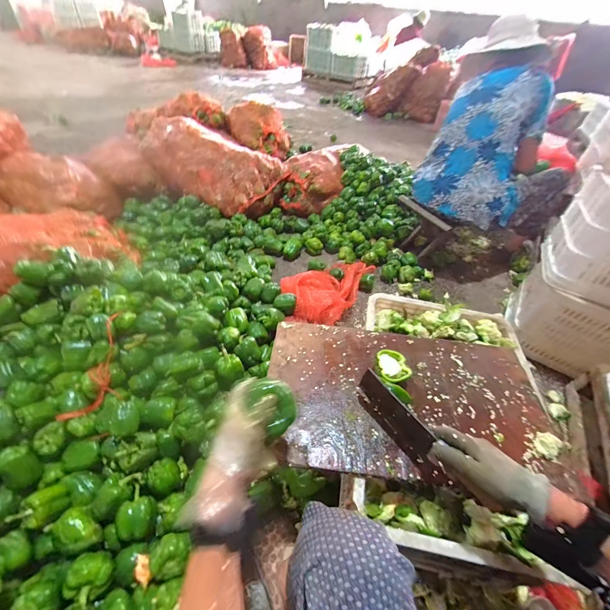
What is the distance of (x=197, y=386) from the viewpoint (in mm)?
757

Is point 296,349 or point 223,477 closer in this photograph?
point 223,477

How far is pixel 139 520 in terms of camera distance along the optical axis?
57.2 centimetres

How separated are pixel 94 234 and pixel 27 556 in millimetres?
910

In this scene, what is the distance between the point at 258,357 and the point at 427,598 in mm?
642

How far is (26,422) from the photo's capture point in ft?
2.207

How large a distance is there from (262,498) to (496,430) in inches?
19.35

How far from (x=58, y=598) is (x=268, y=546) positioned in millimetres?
358

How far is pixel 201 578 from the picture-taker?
0.975 feet

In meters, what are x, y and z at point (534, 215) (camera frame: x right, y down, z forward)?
(1.082, -0.422, 1.408)

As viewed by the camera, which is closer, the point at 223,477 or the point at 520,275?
the point at 223,477

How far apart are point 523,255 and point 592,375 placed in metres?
1.003

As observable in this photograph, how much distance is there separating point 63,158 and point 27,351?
1.170 m

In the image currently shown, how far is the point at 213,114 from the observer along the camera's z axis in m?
2.256

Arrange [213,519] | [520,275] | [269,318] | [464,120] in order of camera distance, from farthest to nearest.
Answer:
[520,275] > [464,120] > [269,318] > [213,519]

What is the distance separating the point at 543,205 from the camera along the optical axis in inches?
53.73

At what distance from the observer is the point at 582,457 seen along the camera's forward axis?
30.50 inches

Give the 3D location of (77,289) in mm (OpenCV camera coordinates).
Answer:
(-670, -47, 881)

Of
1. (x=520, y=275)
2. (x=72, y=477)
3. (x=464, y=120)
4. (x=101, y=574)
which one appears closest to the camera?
(x=101, y=574)

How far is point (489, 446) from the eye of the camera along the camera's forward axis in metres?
0.396

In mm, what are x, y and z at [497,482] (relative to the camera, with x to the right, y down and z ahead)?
(234, 215, 363)

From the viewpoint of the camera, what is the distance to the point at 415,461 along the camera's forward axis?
48.9 cm

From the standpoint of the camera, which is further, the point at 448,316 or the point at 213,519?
the point at 448,316
